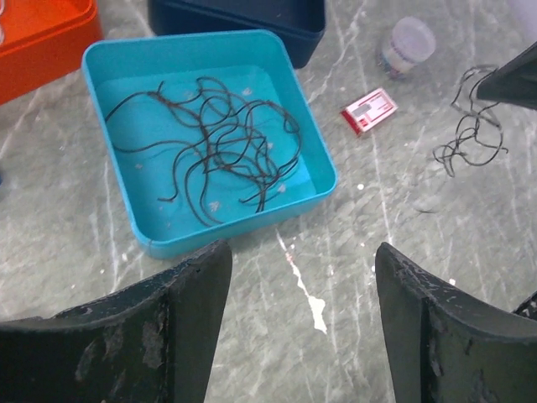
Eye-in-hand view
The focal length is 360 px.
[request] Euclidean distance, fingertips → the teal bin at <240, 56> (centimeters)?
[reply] 31.0 centimeters
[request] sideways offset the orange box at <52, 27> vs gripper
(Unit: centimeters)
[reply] left 20.9 centimeters
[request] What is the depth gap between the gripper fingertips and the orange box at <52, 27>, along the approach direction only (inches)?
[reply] 8.2 inches
